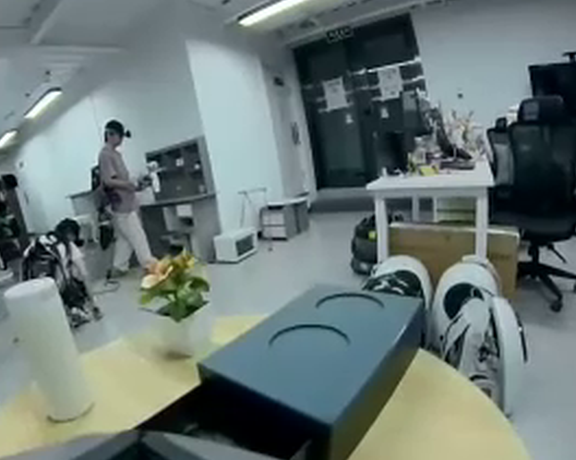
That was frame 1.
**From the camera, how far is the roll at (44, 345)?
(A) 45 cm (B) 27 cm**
(B) 27 cm

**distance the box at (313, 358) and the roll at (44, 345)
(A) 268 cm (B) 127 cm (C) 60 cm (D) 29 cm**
(D) 29 cm

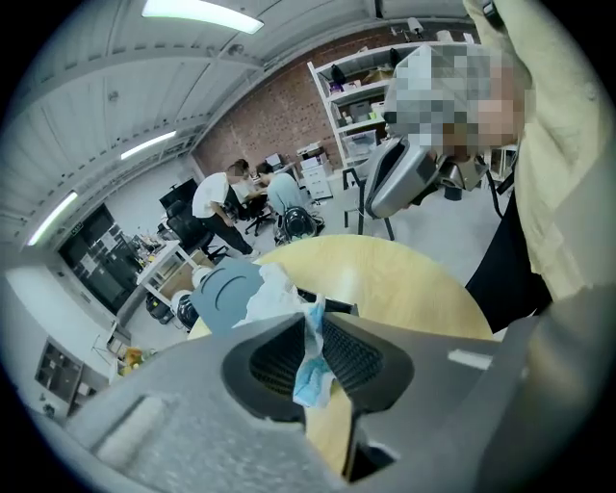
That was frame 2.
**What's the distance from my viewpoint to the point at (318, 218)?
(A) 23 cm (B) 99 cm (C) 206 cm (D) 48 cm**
(C) 206 cm

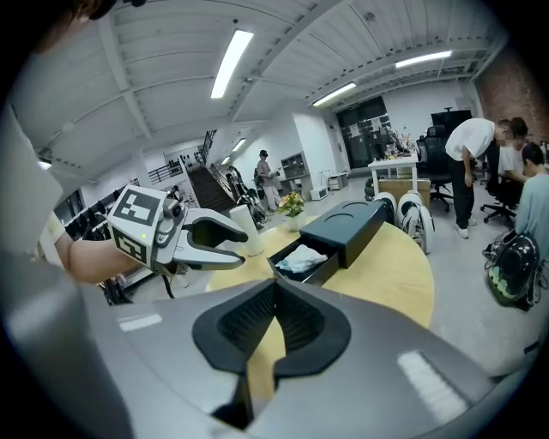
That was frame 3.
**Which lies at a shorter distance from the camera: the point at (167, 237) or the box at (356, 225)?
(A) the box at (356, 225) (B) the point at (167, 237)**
(B) the point at (167, 237)

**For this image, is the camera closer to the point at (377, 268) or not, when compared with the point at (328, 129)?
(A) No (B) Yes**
(B) Yes

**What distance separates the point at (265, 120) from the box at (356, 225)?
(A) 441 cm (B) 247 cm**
(A) 441 cm

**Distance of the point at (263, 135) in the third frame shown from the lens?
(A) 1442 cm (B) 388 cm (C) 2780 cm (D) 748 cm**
(B) 388 cm

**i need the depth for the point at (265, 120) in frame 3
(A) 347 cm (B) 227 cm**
(A) 347 cm

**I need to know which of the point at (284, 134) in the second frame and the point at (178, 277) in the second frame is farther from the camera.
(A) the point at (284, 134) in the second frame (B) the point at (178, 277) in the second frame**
(A) the point at (284, 134) in the second frame

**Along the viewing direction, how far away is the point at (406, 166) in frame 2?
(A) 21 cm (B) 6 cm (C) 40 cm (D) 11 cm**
(D) 11 cm

